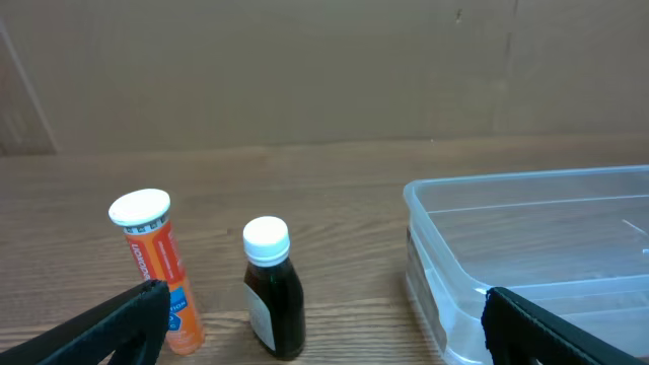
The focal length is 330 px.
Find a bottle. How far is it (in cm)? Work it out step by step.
Pixel: (274, 287)
Endpoints: (247, 292), (300, 284)
Span in the image = sqrt((300 - 247)**2 + (292 - 284)**2) = 54 px
True span ~ 3.8 cm
Distance from the camera = focal length * true span / span in the image = 330 * 3.8 / 54 = 23.2 cm
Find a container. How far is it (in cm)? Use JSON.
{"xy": [138, 212], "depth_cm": 19.5}
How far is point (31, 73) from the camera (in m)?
0.519
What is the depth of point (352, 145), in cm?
60.5
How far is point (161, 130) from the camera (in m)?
0.580
